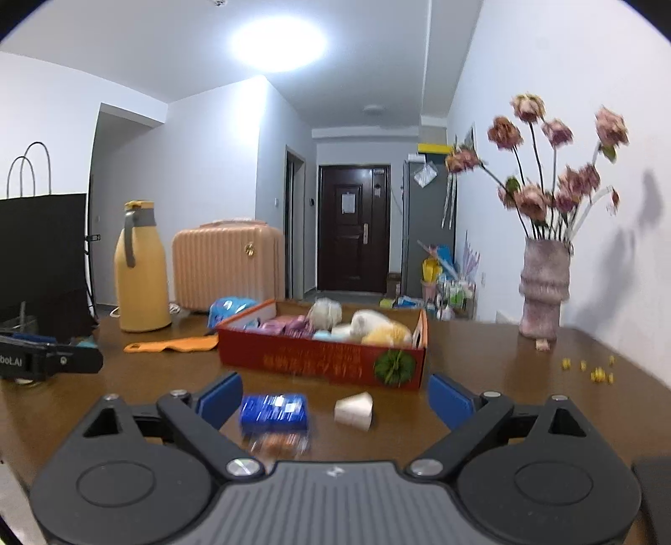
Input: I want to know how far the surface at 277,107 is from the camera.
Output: 3.10 m
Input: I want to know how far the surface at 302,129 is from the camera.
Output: 4.07 m
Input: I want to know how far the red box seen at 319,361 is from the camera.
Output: 0.44 m
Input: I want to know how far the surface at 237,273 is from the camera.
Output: 0.76 m
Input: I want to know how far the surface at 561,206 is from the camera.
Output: 0.50 m
